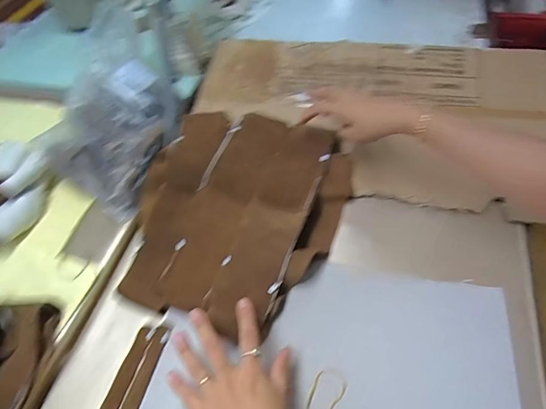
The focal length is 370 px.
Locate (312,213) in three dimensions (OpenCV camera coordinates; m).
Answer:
(0.055, 0.013, 0.506)

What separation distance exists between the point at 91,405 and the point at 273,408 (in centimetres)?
23.4

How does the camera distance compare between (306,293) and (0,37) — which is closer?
(306,293)

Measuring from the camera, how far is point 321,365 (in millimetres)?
422

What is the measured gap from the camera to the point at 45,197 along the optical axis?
578 mm

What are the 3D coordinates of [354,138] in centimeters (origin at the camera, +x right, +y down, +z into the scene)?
(10.8, -8.8, 49.4)

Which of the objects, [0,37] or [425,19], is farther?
[0,37]

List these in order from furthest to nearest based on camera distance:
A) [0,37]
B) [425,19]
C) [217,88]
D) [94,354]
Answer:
[0,37], [425,19], [217,88], [94,354]

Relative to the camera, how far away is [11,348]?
0.433 meters

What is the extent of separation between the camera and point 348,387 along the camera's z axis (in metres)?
0.411

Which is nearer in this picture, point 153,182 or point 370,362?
point 370,362

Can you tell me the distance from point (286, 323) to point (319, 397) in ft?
0.292

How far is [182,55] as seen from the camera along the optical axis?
672 mm

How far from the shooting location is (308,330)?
0.446 metres

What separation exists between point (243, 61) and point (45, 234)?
1.468 ft

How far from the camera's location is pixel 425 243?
0.489 m

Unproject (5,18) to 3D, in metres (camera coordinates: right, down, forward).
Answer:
(-0.837, -0.582, 1.158)

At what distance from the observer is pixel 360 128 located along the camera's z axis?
48.8 centimetres

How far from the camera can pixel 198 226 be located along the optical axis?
0.507 m

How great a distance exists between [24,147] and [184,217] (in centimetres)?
31.4

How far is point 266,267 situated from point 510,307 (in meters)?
0.291

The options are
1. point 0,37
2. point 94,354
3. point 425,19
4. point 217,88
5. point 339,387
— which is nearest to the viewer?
point 339,387

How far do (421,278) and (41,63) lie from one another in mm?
896
